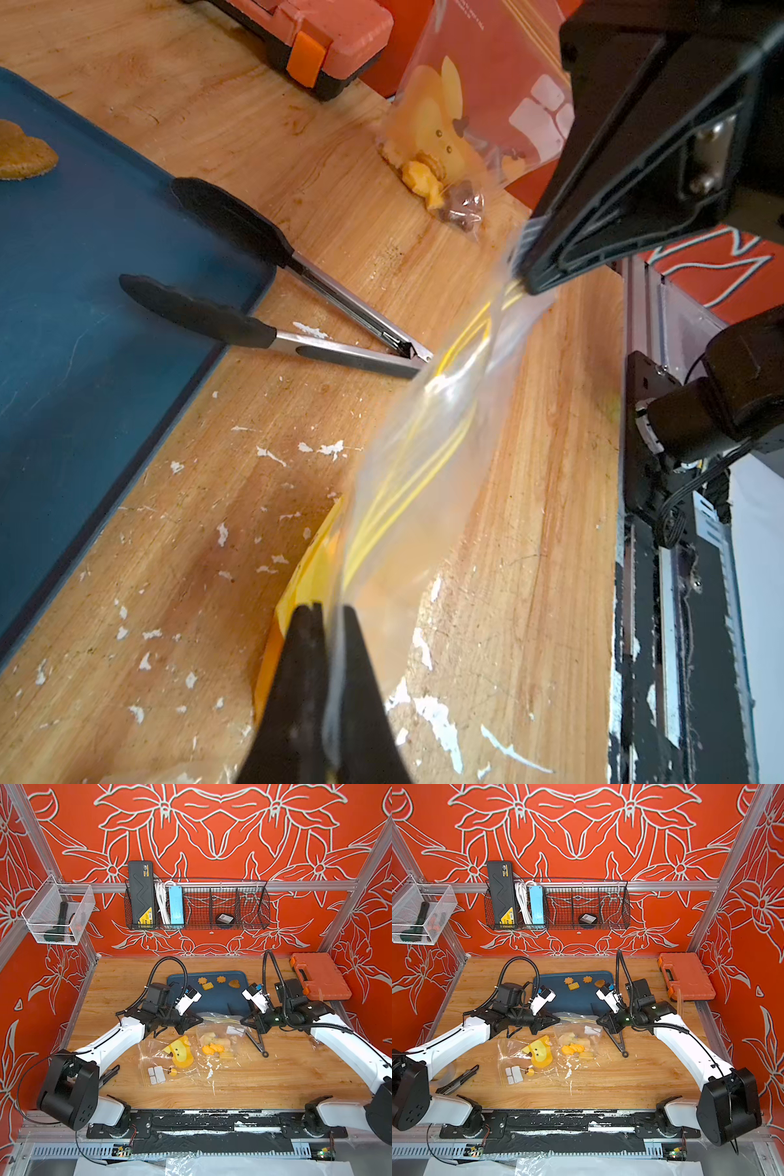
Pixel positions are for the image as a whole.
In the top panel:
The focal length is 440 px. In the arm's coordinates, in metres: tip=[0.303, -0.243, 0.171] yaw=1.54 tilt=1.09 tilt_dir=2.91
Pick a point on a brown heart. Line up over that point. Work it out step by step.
Brown heart: pixel (10, 151)
Where the gripper would land: (221, 661)
Error right in the image ≈ -0.177 m
Error up in the image ≈ 0.268 m
Image right, in the arm's axes = (cos(yaw), sin(yaw)) = (cos(1.54), sin(1.54)) = (0.031, 1.000)
Image up, in the arm's axes = (-sin(yaw), cos(yaw)) = (-1.000, 0.031)
Move = error right × image right + error up × image up = -0.177 × (0.031, 1.000) + 0.268 × (-1.000, 0.031) = (-0.273, -0.169) m
New position = tip + move = (0.303, -0.243) + (-0.273, -0.169) = (0.030, -0.412) m
Distance to move = √((-0.273)² + (-0.169)²) = 0.321 m
Lined up before moving (within 0.02 m)? 0.321 ≥ 0.02, so no
